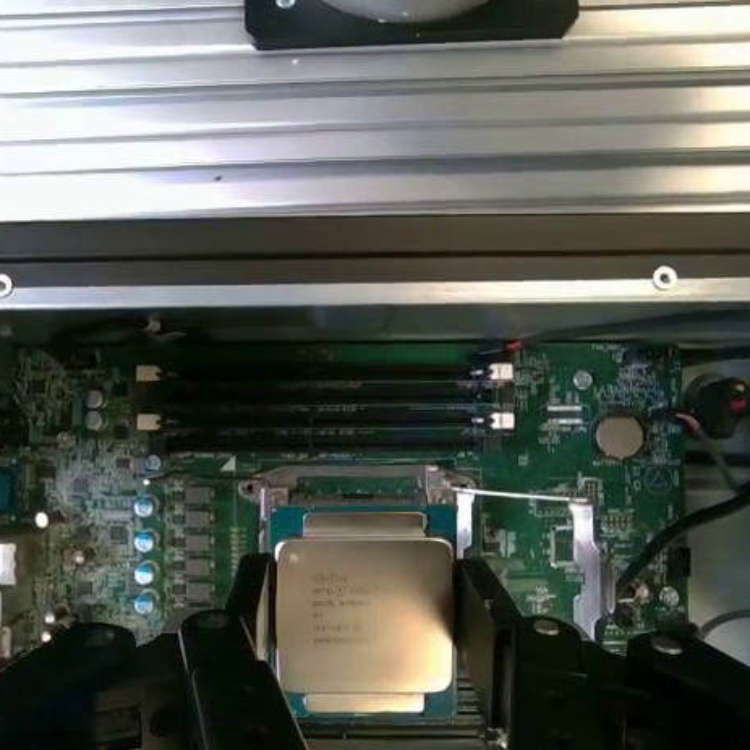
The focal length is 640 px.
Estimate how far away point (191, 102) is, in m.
0.32
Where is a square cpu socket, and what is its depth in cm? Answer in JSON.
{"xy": [365, 603], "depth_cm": 13.8}
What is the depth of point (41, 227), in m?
0.13
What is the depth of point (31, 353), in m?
0.29
